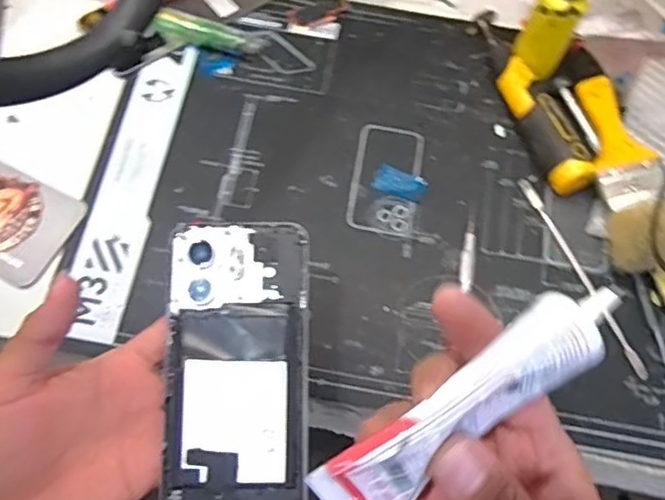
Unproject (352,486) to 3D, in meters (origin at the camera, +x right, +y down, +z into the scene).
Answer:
(0.007, 0.081, 0.215)

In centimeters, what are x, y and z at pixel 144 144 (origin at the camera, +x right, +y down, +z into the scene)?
(-14.1, -7.9, 47.6)

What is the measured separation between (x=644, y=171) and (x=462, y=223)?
13.2 centimetres

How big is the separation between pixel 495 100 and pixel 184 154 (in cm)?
25.0

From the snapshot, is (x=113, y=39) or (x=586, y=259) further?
(x=586, y=259)

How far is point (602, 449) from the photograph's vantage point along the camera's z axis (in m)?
0.416

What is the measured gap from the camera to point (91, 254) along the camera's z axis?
43.5cm

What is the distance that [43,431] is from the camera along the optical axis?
318 millimetres

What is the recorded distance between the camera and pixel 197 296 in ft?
1.119

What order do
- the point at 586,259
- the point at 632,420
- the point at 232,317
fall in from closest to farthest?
the point at 232,317 → the point at 632,420 → the point at 586,259

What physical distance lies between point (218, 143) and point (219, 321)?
0.608 feet

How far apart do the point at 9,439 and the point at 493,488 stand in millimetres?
236

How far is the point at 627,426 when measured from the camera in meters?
0.418

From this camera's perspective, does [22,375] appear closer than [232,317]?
Yes

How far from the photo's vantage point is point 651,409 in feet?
1.389

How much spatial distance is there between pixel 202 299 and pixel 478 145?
0.871ft

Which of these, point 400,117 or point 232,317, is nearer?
point 232,317

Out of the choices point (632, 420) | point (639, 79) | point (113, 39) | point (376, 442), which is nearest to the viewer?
point (376, 442)

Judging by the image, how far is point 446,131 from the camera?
50.3 centimetres

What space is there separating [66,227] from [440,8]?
359 millimetres

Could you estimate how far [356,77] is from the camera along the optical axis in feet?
1.692

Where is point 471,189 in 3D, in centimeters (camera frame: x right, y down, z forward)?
(10.4, -4.5, 48.1)

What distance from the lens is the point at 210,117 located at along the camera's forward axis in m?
0.490
